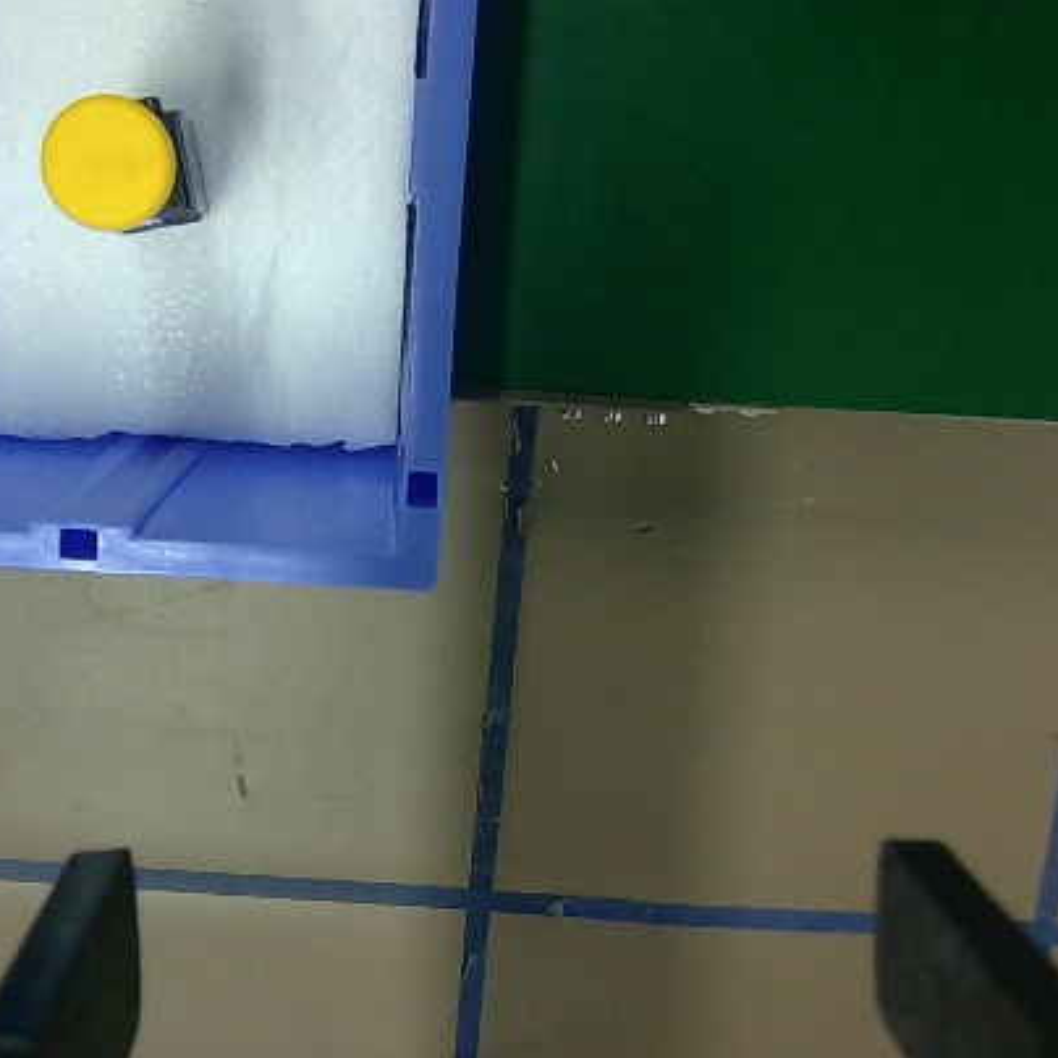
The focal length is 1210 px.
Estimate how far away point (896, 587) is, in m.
0.48
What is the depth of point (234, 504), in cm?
37.4
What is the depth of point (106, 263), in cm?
42.7
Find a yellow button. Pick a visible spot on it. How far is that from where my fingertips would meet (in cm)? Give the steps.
Where the fingertips would meet: at (496, 875), depth ≈ 16.0 cm
Yellow button: at (108, 153), depth ≈ 34.6 cm
Ahead = object depth − fingertip depth = 34.6 − 16.0 = 18.6 cm
Right of the fingertips ≈ -9.6 cm
Down from the fingertips ≈ -13.9 cm
Straight-line distance = √(ahead² + right² + down²) = √(18.6² + (-9.6)² + (-13.9)²) = 25.1 cm
